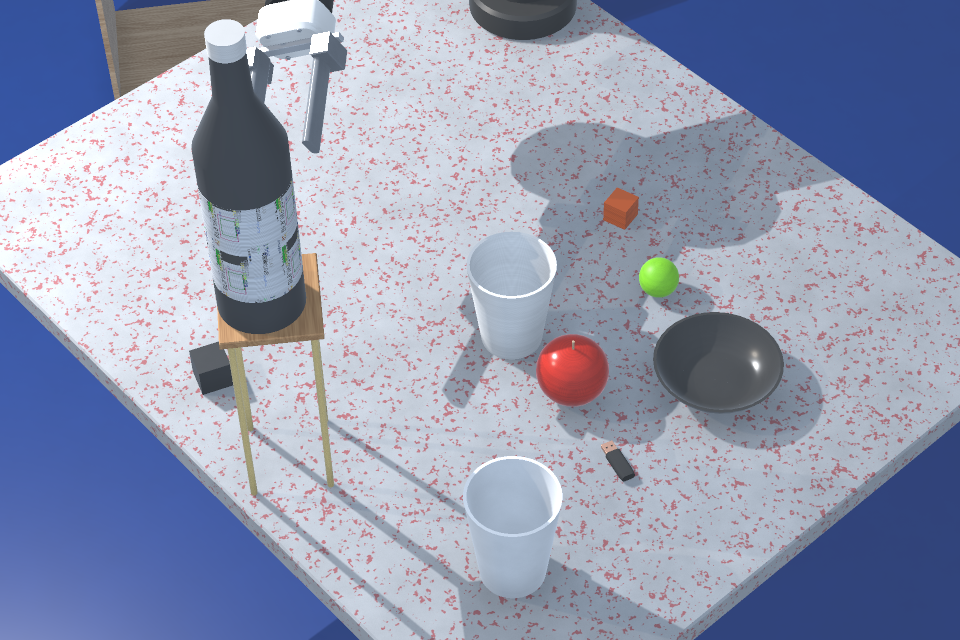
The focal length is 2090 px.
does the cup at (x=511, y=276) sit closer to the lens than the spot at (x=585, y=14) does yes
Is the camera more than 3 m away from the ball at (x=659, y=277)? no
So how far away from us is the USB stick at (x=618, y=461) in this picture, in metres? 1.93 m
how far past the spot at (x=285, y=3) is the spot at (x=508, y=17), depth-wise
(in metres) 0.35 m
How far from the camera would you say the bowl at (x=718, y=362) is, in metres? 2.02 m
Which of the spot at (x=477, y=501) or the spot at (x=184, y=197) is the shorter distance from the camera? the spot at (x=477, y=501)
